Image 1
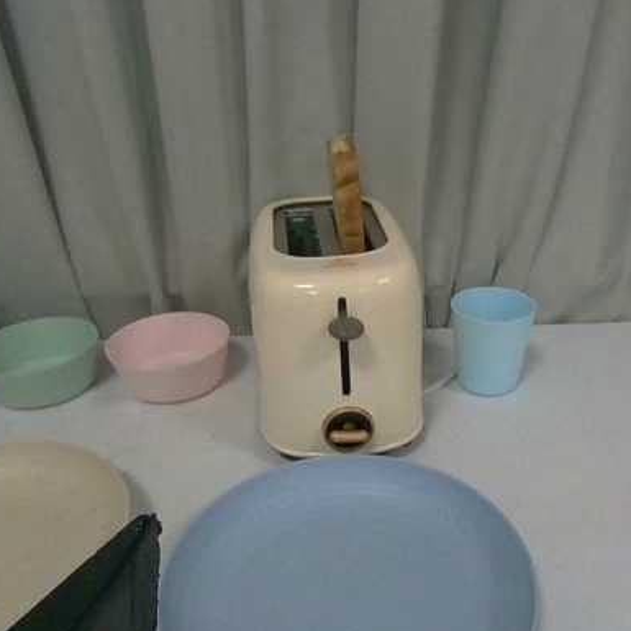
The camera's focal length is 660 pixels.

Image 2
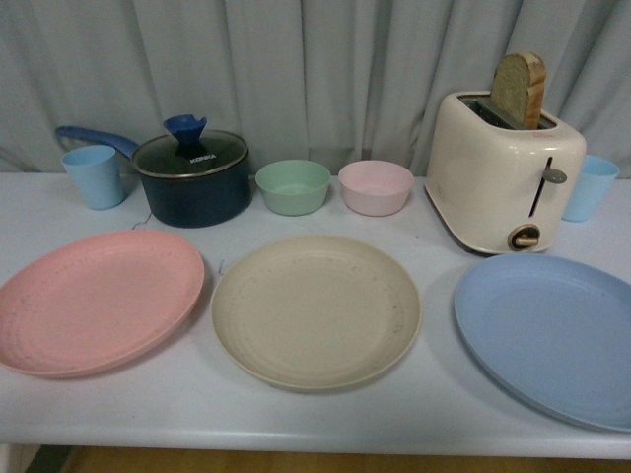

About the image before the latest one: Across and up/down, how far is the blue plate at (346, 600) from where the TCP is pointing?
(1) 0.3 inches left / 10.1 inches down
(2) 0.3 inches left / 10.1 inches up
(1)
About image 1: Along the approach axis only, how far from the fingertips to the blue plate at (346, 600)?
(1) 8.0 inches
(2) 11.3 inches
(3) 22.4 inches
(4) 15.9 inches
(1)
